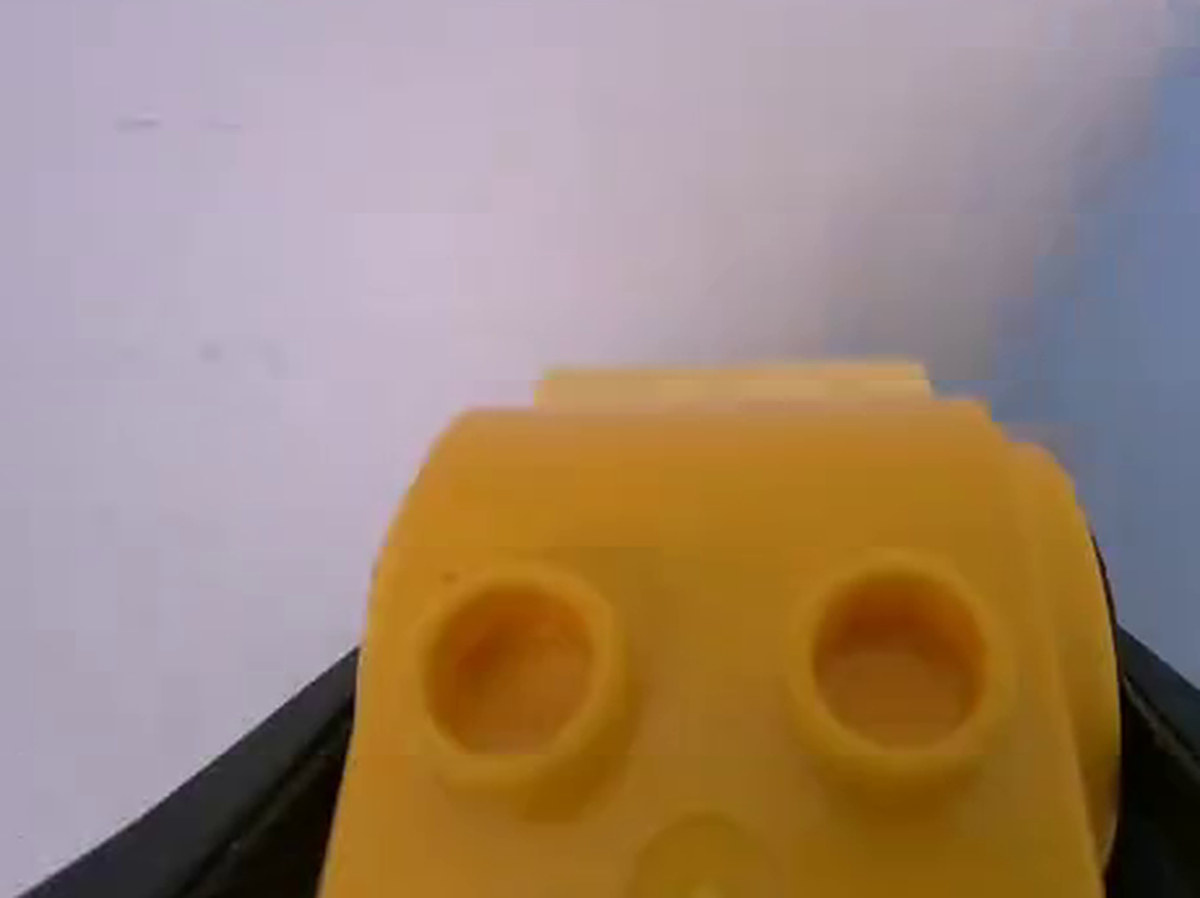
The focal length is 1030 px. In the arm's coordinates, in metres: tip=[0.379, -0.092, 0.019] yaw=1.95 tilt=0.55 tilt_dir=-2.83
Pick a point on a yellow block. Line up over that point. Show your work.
Yellow block: at (719, 795)
Spot straight below the gripper: (752, 683)
Offset right in the image ≈ -0.003 m
Offset up in the image ≈ 0.004 m
Image right, in the arm's axes = (cos(yaw), sin(yaw)) = (cos(1.95), sin(1.95)) = (-0.370, 0.929)
Image up, in the arm's axes = (-sin(yaw), cos(yaw)) = (-0.929, -0.370)
Move = offset right × image right + offset up × image up = -0.003 × (-0.370, 0.929) + 0.004 × (-0.929, -0.370) = (-0.003, -0.004) m
Target = tip + move = (0.379, -0.092) + (-0.003, -0.004) = (0.376, -0.096) m
Length of the move = √((-0.003)² + (-0.004)²) = 0.005 m
Lined up already (within 0.02 m)? 0.005 < 0.02, so yes
